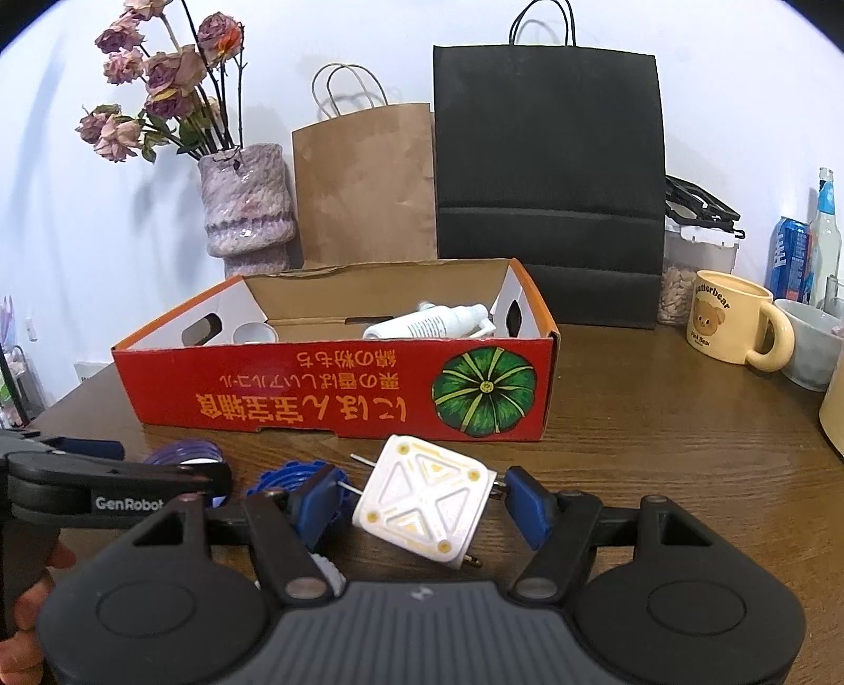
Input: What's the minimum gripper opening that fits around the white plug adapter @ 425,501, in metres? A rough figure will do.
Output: 0.04 metres.
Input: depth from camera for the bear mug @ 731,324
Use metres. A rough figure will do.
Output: 0.30 metres.
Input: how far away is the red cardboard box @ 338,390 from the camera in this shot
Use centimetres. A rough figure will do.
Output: 23 centimetres.
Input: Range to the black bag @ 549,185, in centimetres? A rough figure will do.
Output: 36 centimetres.
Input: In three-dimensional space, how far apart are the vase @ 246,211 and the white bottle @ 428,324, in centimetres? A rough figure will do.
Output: 36 centimetres.
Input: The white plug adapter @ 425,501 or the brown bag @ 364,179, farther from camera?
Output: The brown bag.
